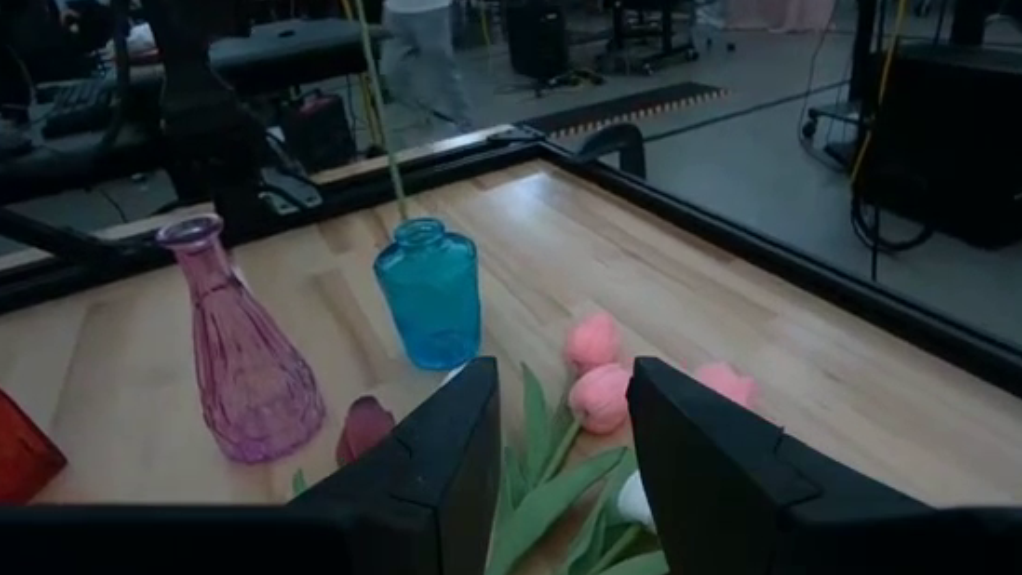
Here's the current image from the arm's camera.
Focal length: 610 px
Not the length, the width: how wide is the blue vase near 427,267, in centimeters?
5.9 centimeters

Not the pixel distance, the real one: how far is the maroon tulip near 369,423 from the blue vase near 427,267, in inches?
4.1 inches

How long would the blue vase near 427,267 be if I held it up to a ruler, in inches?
4.1 inches

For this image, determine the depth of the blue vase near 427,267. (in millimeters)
382 millimeters

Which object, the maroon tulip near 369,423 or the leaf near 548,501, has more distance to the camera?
the maroon tulip

